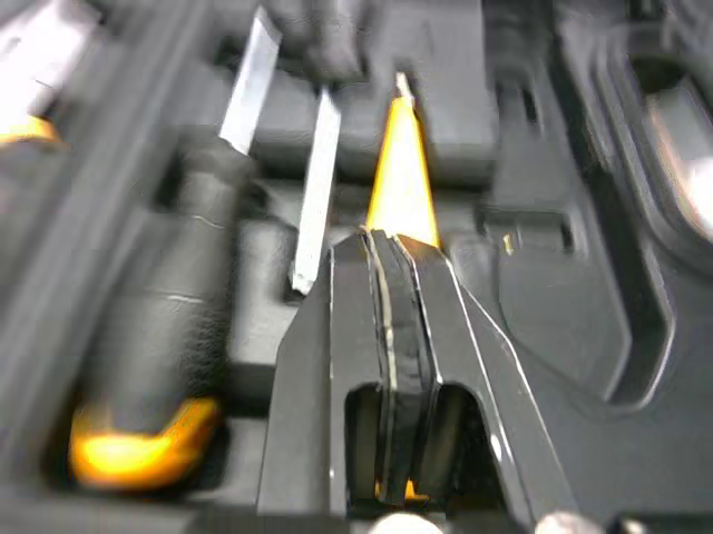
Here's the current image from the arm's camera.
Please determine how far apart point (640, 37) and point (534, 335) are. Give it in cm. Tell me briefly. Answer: Around 14.6 centimetres.
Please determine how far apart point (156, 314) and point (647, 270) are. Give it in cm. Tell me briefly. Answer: Around 13.1 centimetres.
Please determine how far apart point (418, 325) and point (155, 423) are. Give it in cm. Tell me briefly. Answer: Around 6.1 centimetres.
